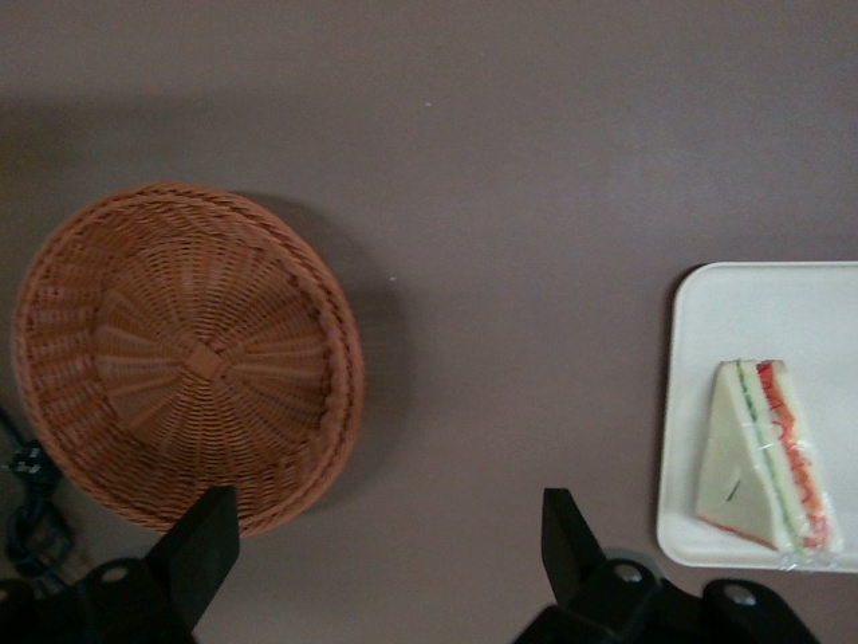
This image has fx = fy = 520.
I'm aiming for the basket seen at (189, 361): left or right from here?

Left

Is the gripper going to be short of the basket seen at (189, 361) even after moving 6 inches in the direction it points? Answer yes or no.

Yes

